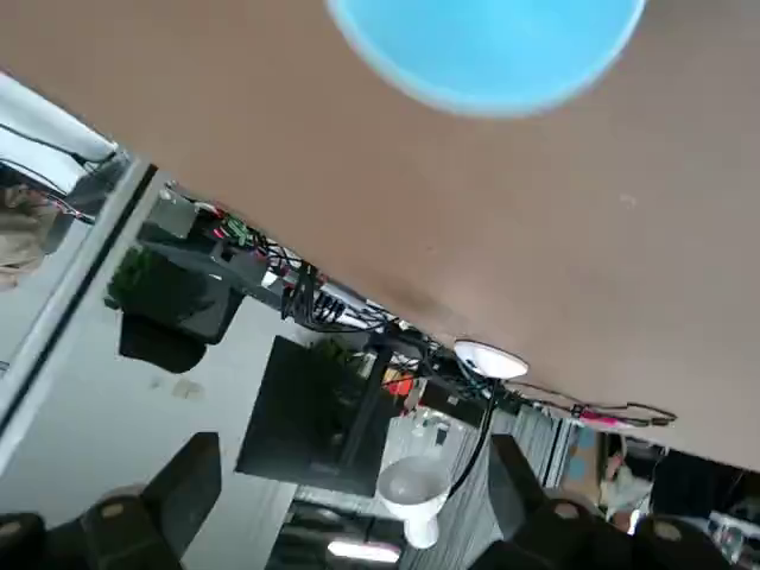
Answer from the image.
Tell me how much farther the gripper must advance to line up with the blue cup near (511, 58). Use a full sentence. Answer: The gripper's remaining advance to be level with the blue cup near (511, 58) is 57 mm.
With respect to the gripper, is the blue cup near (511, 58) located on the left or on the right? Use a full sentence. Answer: In this image, the blue cup near (511, 58) sits on the gripper's right.
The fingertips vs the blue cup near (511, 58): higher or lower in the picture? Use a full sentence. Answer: The fingertips are lower in the picture.
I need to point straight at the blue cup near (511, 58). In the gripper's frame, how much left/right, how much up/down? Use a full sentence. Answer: To center the blue cup near (511, 58) on the tool axis, the gripper moves 62 mm right and 143 mm up.
